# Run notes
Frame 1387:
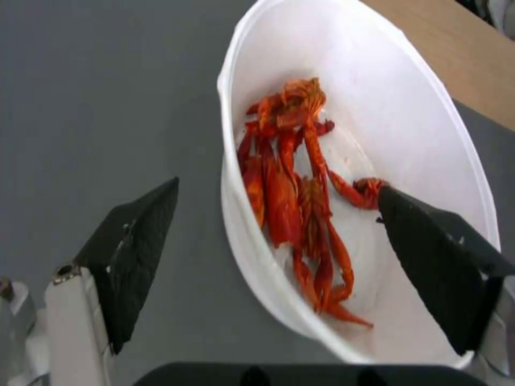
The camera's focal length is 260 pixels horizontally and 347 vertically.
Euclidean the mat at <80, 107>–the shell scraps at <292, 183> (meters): 0.188
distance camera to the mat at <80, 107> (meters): 0.221
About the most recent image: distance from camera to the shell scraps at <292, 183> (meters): 0.226
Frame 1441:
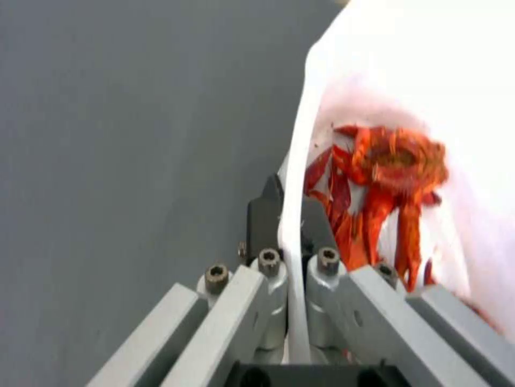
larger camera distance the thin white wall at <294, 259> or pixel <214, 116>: pixel <214, 116>
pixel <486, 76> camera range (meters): 0.173
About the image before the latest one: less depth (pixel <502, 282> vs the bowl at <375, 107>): pixel <502, 282>
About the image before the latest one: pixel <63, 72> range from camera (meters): 0.225
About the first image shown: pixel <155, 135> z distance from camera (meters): 0.238
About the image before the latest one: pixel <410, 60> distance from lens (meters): 0.244
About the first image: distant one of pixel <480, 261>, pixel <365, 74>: pixel <365, 74>
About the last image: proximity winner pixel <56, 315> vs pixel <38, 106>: pixel <56, 315>
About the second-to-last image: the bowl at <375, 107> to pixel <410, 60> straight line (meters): 0.044
